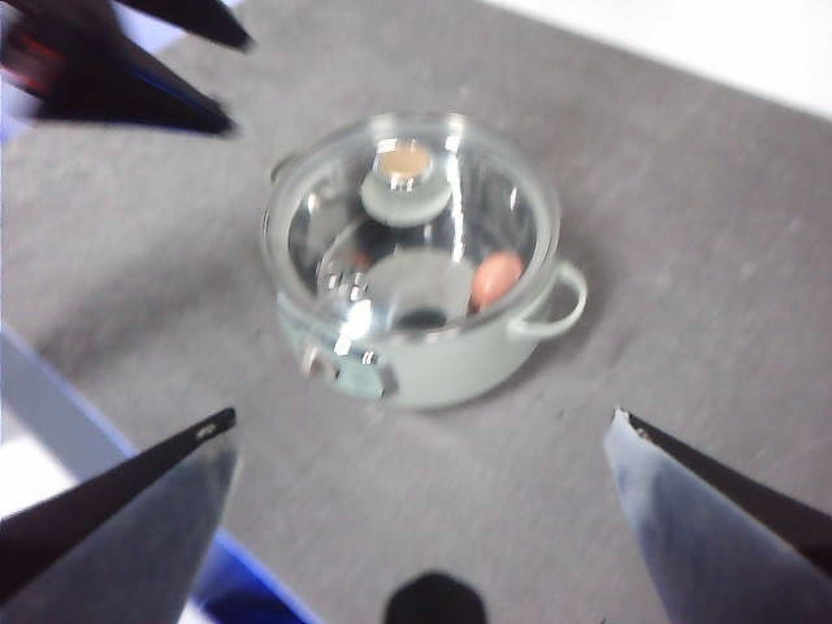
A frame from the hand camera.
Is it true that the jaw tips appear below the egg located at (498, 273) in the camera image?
Yes.
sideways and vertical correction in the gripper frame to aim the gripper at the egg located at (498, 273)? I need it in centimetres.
Go 6.3cm to the right and 8.0cm down.
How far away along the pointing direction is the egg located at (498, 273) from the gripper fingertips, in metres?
The egg located at (498, 273): 0.363m.
